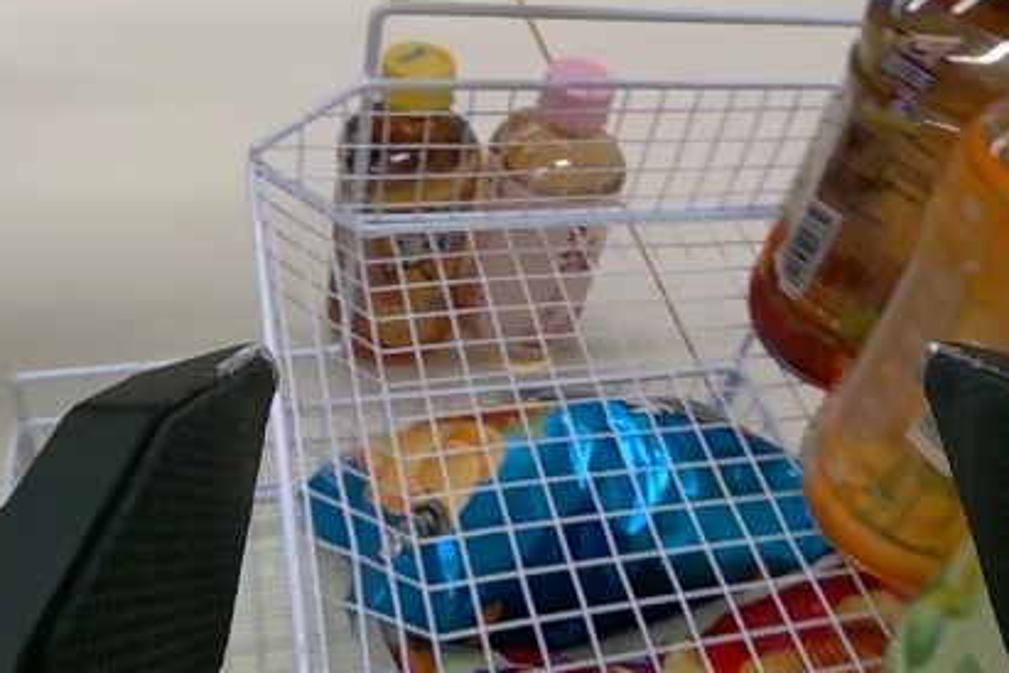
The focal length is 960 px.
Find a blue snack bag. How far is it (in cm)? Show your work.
Position in the image: (558, 519)
Endpoints: (553, 404), (585, 643)
Span in pixels = √((585 - 553)² + (643 - 404)²) = 241 px
Real span ≈ 7.6 cm
Depth = focal length × real span / span in pixels = 960 × 7.6 / 241 = 30.3 cm
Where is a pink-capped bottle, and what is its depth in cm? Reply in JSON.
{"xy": [558, 158], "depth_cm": 39.5}
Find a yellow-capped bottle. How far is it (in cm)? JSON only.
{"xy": [421, 298], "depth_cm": 41.7}
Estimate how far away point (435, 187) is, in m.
0.388
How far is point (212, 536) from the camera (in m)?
0.082
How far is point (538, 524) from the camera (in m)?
0.299
